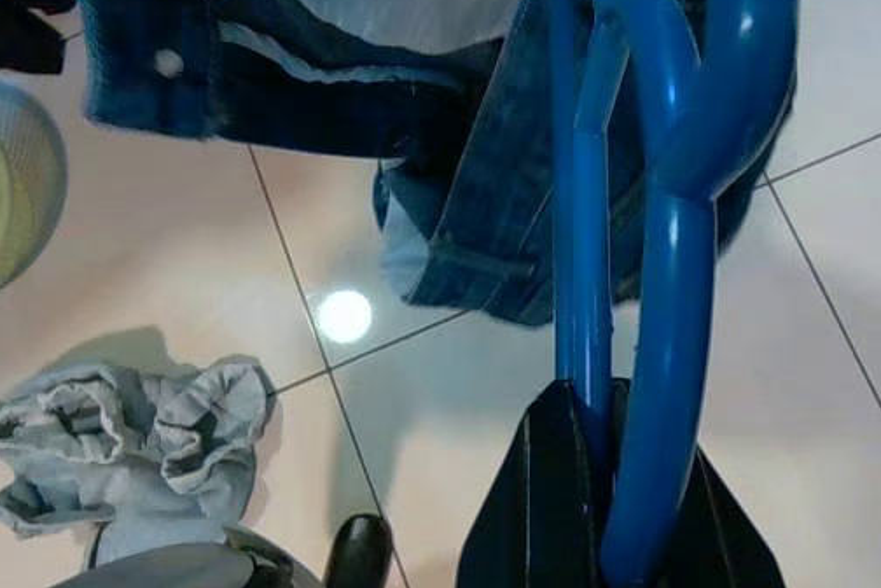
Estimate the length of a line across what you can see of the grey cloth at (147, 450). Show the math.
Real size ~ 28.4 cm
Opposite edges: (14, 479), (262, 427)
Size in the image = sqrt((262 - 14)**2 + (479 - 427)**2) = 253 px
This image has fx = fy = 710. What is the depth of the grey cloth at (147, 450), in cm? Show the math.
Depth = focal length * real size / size in the image = 710 * 28.4 / 253 = 79.7 cm
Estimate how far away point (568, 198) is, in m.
0.114
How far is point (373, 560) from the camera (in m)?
0.738
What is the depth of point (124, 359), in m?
0.848
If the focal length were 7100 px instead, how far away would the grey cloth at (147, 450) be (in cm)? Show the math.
Depth = focal length * real size / size in the image = 7100 * 28.4 / 253 = 797.0 cm
